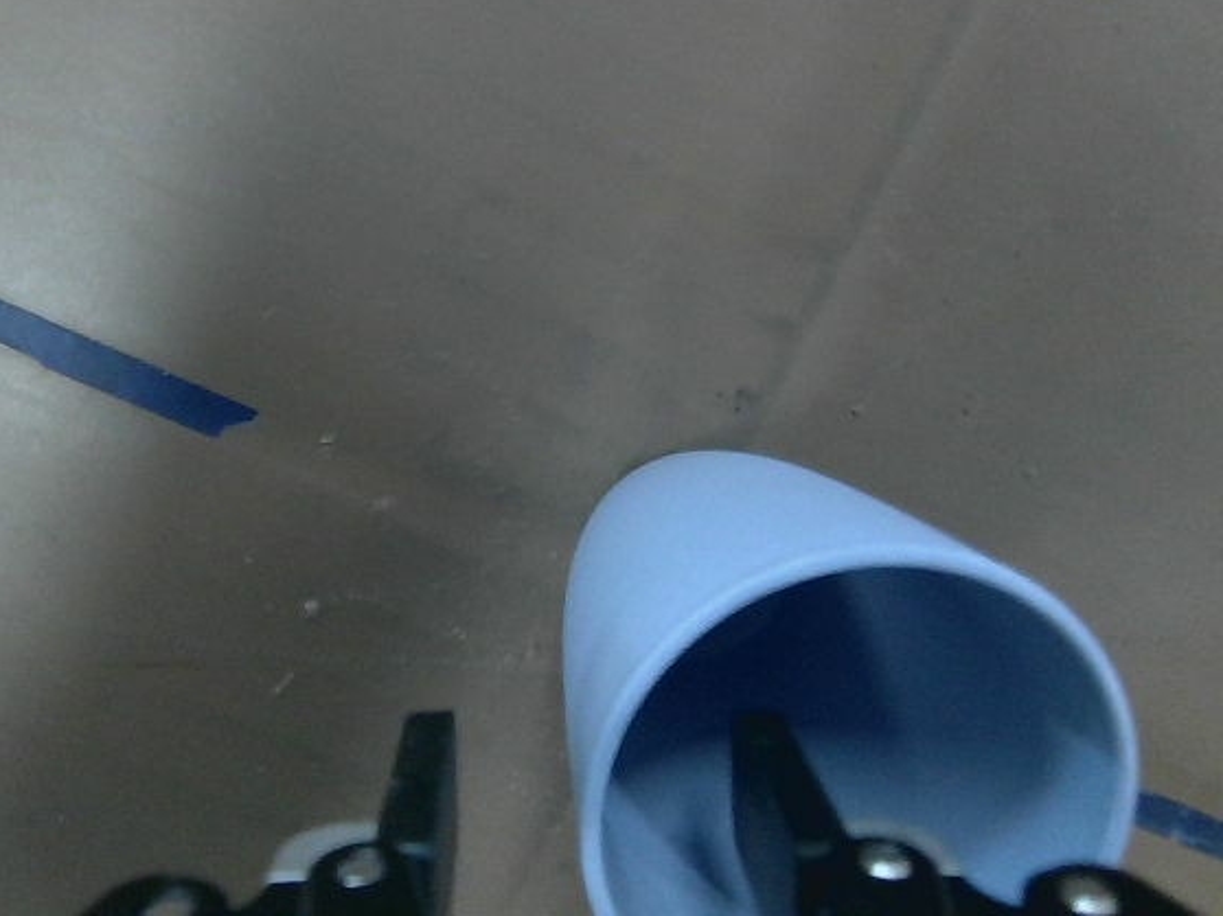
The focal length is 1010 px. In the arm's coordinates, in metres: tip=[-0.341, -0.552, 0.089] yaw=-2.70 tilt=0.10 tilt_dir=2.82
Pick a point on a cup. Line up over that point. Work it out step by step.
Cup: pixel (836, 647)
Spot straight below the gripper: (592, 709)
Gap right in the image ~ 0.060 m
Gap up in the image ~ -0.011 m (measured parallel to the ground, though from here the point appears above the landing spot)
Image right, in the arm's axes = (cos(yaw), sin(yaw)) = (cos(-2.70), sin(-2.70)) = (-0.904, -0.427)
Image up, in the arm's axes = (-sin(yaw), cos(yaw)) = (0.427, -0.904)
Move = gap right * image right + gap up * image up = 0.060 * (-0.904, -0.427) + (-0.011) * (0.427, -0.904) = (-0.059, -0.016) m
Target = tip + move = (-0.341, -0.552) + (-0.059, -0.016) = (-0.400, -0.568) m
Length of the move = sqrt((-0.059)**2 + (-0.016)**2) = 0.061 m
Lined up to begin with (within 0.02 m)? 0.061 >= 0.02, so no
